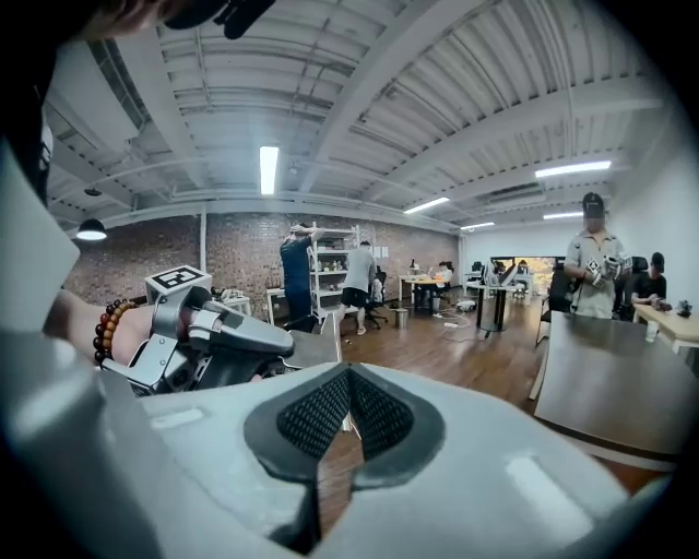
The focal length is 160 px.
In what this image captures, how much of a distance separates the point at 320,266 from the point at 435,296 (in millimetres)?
2962

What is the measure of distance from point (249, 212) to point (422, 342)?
3941 mm

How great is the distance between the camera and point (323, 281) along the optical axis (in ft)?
11.998

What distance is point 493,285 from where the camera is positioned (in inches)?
79.29

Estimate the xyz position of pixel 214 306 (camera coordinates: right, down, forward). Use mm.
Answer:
(-149, 27, 151)

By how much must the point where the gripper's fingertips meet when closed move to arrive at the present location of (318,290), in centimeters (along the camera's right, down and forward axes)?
(-59.6, 11.9, 299.4)

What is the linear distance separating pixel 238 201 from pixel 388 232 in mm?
3890

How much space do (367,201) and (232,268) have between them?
131.39 inches

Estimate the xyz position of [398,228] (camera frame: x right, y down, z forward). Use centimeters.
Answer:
(149.0, -165.5, 488.9)

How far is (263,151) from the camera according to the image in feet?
4.321

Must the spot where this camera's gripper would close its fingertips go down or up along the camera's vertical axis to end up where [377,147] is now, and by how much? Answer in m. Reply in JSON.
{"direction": "up", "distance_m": 2.205}

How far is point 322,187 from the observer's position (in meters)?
3.474

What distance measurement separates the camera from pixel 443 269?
4.354 metres

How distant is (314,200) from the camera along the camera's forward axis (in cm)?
335.6

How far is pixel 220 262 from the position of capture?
273.1 cm

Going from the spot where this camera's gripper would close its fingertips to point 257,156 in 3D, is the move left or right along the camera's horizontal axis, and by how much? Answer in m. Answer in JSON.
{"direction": "left", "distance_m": 1.474}

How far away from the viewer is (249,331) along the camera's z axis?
15.1 cm

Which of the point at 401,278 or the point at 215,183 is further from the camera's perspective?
the point at 401,278

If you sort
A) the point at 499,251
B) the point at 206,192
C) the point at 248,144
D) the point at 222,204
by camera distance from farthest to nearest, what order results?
the point at 499,251 > the point at 222,204 > the point at 206,192 > the point at 248,144

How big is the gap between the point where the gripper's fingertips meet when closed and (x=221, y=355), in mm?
139

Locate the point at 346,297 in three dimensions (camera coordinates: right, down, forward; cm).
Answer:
(-5.5, 26.0, 272.9)

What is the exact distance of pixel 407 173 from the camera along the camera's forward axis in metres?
2.522

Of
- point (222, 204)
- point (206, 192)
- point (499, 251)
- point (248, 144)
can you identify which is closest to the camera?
point (248, 144)

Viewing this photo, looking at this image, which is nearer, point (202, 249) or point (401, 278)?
point (202, 249)

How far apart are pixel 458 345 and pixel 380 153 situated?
322.5 cm

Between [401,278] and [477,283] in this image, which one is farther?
[401,278]

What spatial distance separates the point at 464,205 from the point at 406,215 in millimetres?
1802
